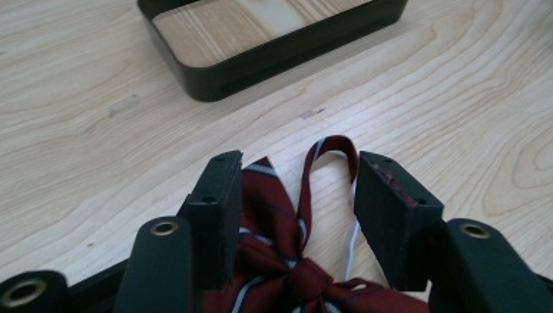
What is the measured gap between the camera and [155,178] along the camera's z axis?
177 mm

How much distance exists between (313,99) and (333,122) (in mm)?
23

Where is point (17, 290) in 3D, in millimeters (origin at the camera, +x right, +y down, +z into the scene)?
(-45, 23, 53)

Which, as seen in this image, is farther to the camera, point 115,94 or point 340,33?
point 340,33

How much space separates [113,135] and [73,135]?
0.98 inches

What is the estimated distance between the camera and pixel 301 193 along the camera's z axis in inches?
6.76

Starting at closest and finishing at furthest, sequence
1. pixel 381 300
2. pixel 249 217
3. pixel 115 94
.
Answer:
pixel 381 300, pixel 249 217, pixel 115 94

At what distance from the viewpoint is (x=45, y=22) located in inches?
9.70

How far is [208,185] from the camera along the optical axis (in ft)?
0.268

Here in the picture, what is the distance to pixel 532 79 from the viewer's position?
0.760ft

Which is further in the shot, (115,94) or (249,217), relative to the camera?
(115,94)

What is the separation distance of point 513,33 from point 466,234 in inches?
10.81

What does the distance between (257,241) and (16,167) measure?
15.2 cm

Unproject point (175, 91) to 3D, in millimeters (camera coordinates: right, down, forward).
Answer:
(-70, -45, 213)

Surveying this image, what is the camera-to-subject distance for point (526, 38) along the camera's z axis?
0.258 meters

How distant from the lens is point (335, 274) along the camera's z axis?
0.154 metres

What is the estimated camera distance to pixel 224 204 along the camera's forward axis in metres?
0.075

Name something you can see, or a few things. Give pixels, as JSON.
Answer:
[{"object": "bow tie", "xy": [281, 279]}]
